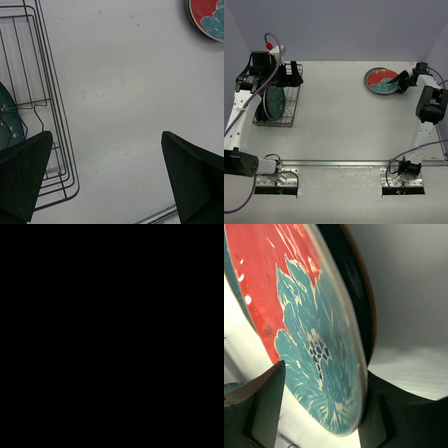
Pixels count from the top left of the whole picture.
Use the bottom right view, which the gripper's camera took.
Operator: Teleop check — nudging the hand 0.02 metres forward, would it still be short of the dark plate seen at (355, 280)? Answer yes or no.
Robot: No.
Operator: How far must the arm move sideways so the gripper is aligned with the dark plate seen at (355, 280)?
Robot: Something like 22 millimetres right.
